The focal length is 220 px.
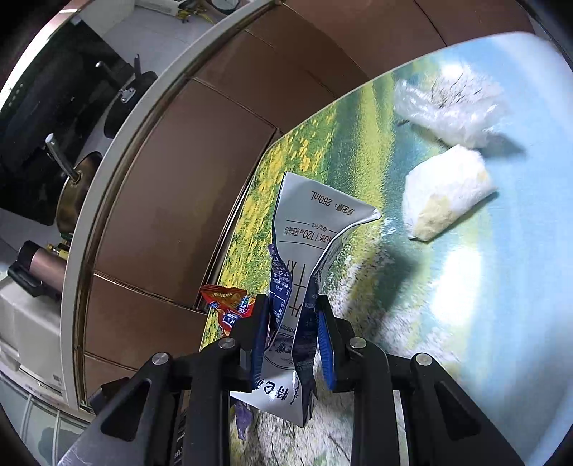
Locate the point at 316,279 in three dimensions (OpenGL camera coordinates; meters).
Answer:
(0.012, -0.017, -0.107)

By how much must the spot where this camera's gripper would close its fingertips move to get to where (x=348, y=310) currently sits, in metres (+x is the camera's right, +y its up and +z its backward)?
(0.041, -0.012, -0.026)

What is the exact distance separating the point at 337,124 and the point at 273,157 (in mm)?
174

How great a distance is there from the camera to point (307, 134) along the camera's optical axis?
32.8 centimetres

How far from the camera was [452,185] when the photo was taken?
106 millimetres

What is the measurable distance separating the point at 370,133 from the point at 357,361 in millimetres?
222

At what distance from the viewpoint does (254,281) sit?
11.18 inches

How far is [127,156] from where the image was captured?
15.37 inches

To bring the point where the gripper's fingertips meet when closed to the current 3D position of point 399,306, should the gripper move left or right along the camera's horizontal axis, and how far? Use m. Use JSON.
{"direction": "right", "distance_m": 0.067}

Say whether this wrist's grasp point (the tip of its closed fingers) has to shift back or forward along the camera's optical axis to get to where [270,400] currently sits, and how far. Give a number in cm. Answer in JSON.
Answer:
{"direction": "back", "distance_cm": 3.7}

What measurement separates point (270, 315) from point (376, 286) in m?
0.08

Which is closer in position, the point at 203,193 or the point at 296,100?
the point at 203,193

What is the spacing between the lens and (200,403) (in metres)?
0.05

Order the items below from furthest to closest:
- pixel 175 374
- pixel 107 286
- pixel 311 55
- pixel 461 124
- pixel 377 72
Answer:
pixel 377 72
pixel 311 55
pixel 107 286
pixel 461 124
pixel 175 374

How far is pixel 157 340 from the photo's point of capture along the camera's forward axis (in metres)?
0.49

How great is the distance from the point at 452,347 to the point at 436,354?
0.034 feet

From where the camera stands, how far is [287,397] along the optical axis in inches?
3.68

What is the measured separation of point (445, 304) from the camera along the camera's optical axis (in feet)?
0.33

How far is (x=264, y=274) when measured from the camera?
27.0cm

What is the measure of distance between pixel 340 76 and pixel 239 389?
1001 millimetres

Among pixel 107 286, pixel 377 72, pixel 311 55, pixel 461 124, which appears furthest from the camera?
pixel 377 72

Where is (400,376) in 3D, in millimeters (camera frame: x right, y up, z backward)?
(39, -47, -61)

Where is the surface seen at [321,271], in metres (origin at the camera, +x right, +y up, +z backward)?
(0.015, -0.013, -0.109)

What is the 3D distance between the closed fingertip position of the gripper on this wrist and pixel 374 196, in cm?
11.4

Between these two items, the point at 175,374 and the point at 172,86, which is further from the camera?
the point at 172,86

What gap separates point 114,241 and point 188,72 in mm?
486
